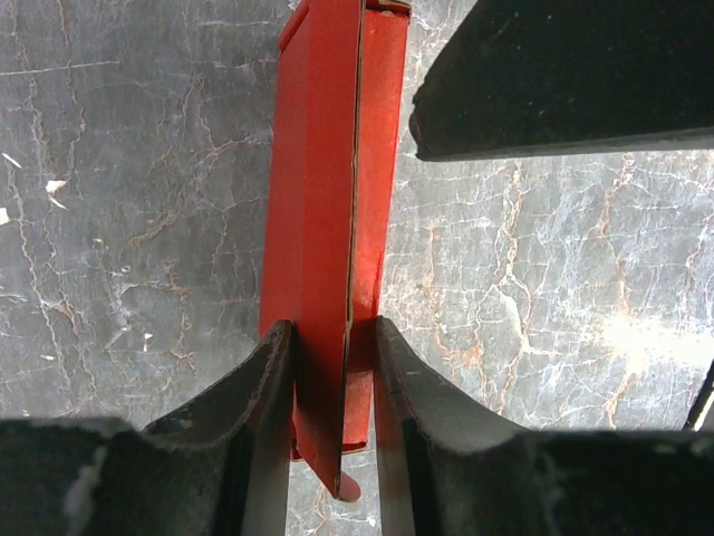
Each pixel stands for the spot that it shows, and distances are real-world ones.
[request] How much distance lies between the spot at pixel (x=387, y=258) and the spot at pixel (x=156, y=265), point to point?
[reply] About 10.0 cm.
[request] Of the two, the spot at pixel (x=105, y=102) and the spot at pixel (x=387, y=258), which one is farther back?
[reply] The spot at pixel (x=387, y=258) sits farther back.
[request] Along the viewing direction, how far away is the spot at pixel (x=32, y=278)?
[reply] Roughly 19.6 cm.
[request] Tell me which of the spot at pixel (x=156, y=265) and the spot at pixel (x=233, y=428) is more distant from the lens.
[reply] The spot at pixel (x=156, y=265) lies farther out.
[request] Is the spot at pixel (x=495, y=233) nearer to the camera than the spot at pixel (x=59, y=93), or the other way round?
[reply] The spot at pixel (x=59, y=93) is closest.
